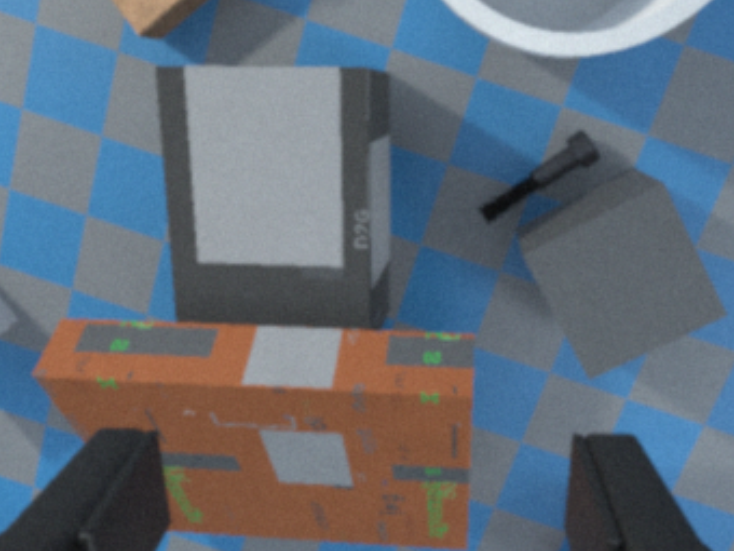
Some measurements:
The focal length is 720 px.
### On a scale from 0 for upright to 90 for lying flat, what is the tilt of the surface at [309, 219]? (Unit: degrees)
90 deg.

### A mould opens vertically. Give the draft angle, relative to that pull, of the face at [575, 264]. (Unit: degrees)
90 deg.

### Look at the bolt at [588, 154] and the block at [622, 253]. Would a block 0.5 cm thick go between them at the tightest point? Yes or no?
Yes.

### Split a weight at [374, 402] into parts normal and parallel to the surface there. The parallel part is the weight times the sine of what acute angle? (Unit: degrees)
32 deg.

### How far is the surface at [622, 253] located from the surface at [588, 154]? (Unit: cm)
4.3 cm.

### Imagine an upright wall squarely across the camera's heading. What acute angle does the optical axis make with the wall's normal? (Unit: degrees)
73 deg.

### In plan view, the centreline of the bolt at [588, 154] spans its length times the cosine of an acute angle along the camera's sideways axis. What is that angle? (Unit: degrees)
36 deg.

